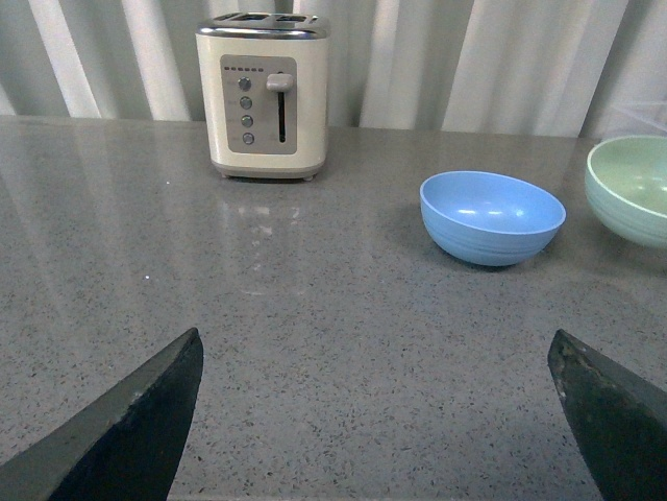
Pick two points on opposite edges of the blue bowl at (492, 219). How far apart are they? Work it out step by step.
Physical span ≈ 11.7 cm
Edges: (421, 205), (556, 232)
Span in the image = √((556 - 421)² + (232 - 205)²) = 138 px
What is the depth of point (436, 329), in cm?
32.1
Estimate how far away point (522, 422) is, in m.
0.25
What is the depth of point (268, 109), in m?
0.48
